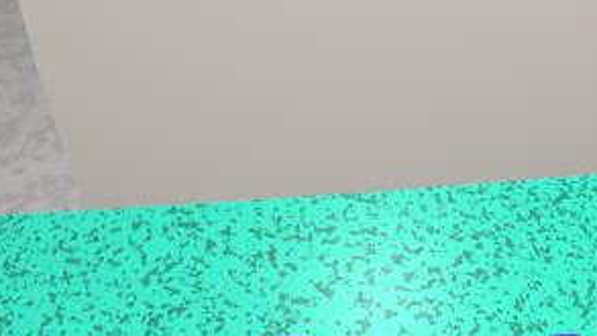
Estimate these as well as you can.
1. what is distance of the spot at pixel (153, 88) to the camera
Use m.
0.496
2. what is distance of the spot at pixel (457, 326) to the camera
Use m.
0.205
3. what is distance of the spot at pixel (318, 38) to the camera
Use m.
0.472
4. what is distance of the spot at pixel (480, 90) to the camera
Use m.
0.520
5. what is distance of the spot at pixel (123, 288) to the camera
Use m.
0.225
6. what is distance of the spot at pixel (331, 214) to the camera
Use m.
0.256
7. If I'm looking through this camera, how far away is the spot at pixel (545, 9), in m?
0.457
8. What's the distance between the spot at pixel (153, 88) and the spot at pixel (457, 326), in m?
0.385
